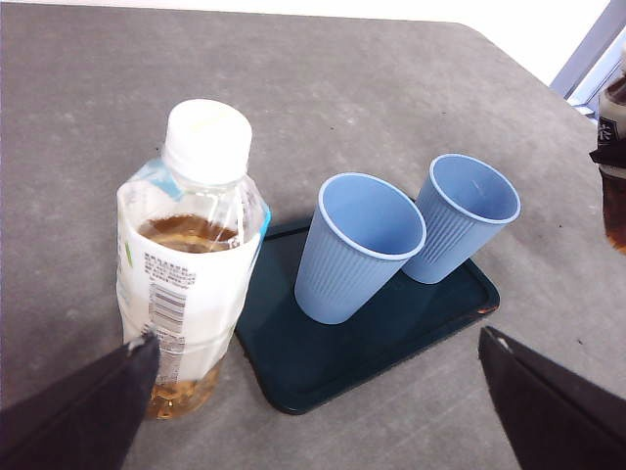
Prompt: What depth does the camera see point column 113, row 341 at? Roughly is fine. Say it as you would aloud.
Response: three hundred fourteen millimetres

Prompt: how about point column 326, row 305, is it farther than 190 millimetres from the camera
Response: yes

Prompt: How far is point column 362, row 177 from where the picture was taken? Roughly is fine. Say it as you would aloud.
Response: three hundred forty-two millimetres

